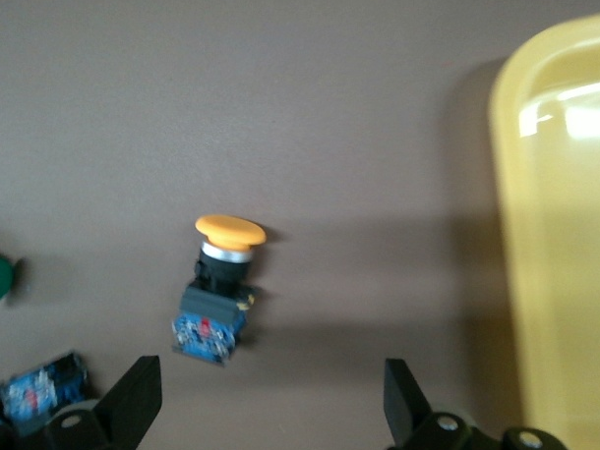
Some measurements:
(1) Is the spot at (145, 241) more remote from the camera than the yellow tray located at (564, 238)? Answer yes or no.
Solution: Yes
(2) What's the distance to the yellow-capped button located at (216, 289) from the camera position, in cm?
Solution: 21.3 cm
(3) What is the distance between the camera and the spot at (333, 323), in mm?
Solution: 232 mm
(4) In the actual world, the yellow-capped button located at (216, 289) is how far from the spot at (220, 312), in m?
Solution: 0.014 m
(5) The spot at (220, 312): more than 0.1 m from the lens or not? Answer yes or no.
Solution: Yes
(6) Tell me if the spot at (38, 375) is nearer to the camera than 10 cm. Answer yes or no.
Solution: No
